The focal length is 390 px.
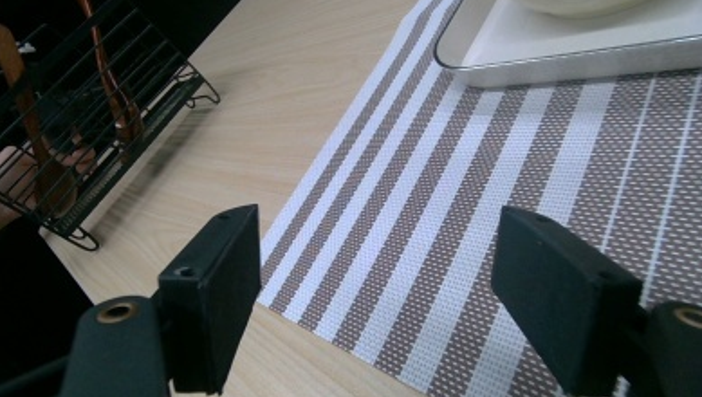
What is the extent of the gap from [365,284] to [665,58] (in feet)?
0.453

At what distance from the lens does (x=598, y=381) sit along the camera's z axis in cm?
7.0

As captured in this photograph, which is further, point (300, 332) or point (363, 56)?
point (363, 56)

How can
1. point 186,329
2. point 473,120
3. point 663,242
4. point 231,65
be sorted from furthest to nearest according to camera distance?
1. point 231,65
2. point 473,120
3. point 663,242
4. point 186,329

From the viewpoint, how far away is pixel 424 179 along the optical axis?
18.4 cm

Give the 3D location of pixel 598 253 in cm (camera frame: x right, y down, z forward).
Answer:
(4.7, 1.0, 7.5)

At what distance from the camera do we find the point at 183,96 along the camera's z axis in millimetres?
394

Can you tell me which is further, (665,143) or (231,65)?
(231,65)

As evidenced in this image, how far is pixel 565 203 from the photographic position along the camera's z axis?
0.459 ft

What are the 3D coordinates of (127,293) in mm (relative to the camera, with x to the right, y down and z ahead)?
(-162, 69, 276)

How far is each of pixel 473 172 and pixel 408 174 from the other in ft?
0.108

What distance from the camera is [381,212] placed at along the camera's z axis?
18.7cm

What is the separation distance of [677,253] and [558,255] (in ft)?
0.211

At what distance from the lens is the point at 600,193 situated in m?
0.135

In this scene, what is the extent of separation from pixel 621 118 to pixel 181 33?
1.291 metres

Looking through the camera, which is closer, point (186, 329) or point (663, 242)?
point (186, 329)

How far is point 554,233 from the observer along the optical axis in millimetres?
83

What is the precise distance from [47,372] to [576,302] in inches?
3.48

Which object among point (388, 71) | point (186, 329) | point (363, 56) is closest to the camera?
point (186, 329)

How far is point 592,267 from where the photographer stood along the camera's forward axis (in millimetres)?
70

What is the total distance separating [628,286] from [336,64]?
11.23 inches

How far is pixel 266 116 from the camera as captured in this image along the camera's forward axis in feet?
1.085

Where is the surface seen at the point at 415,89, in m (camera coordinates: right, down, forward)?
(0.038, -0.064, 0.233)
